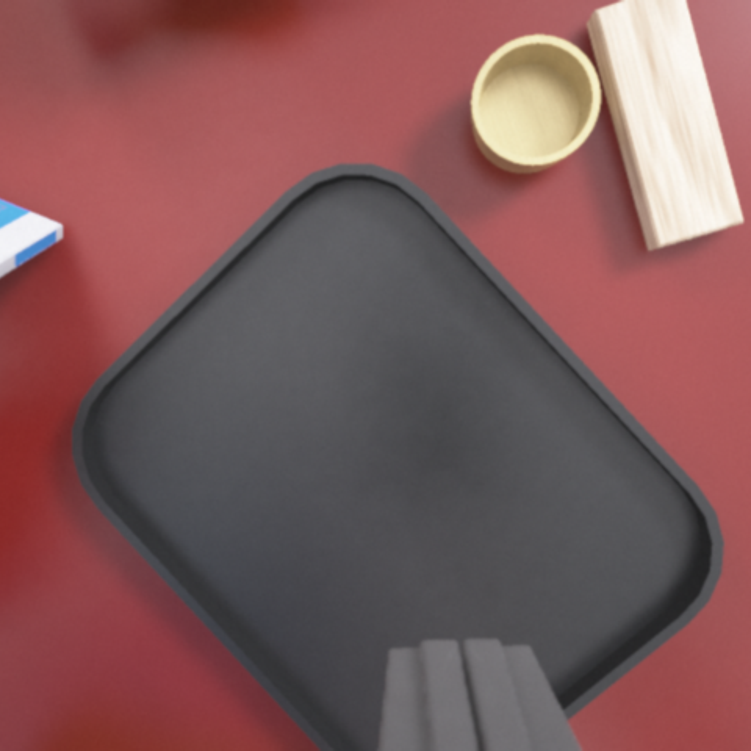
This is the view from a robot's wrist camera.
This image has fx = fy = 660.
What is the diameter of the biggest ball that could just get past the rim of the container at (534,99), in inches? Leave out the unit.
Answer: 1.2
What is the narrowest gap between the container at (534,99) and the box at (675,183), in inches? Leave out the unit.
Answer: 0.3
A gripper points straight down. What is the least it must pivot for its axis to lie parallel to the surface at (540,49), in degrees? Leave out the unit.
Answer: 5
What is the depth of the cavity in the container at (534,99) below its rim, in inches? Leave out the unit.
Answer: 0.5
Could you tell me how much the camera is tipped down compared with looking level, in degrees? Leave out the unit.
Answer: 84
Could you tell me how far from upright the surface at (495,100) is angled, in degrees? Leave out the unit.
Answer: 90
